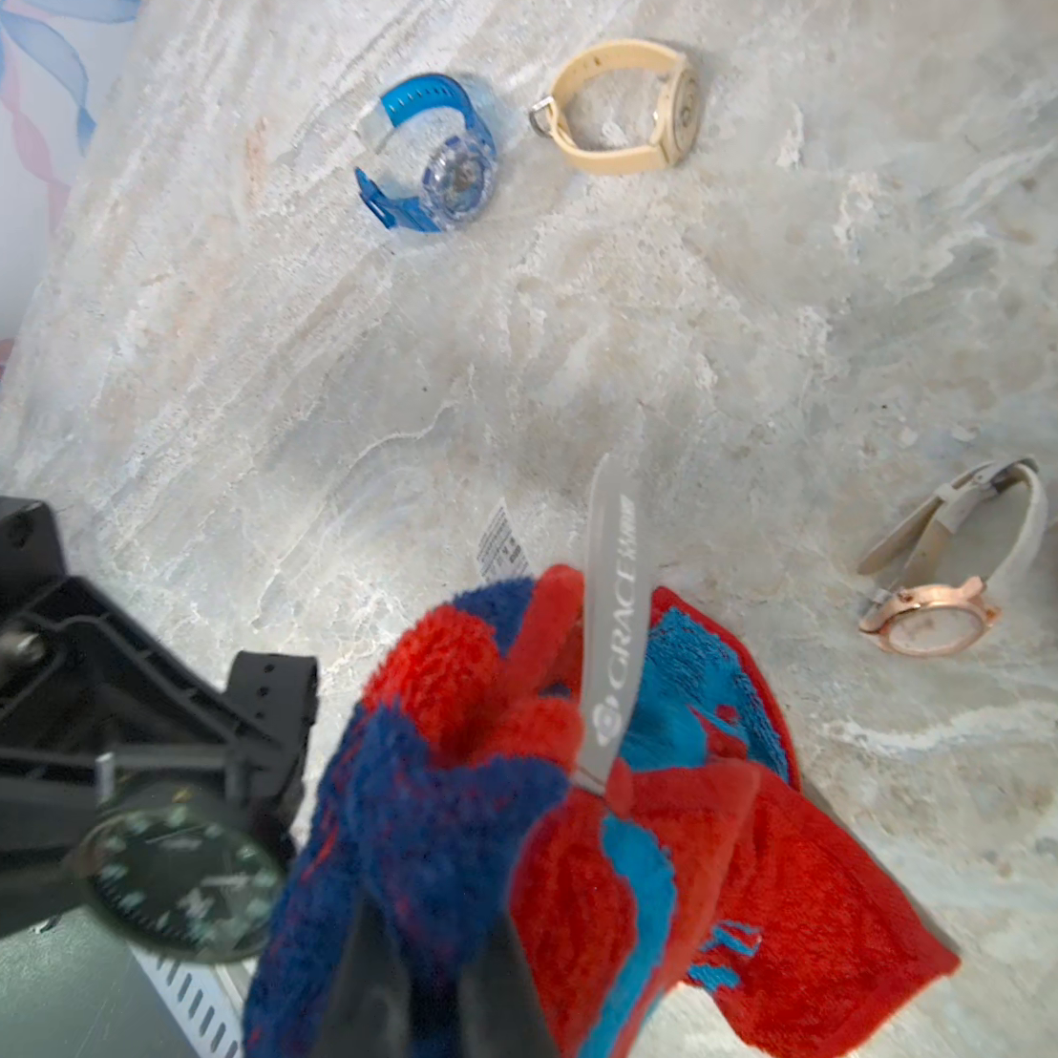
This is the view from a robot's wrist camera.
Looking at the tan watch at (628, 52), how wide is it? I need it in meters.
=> 0.078
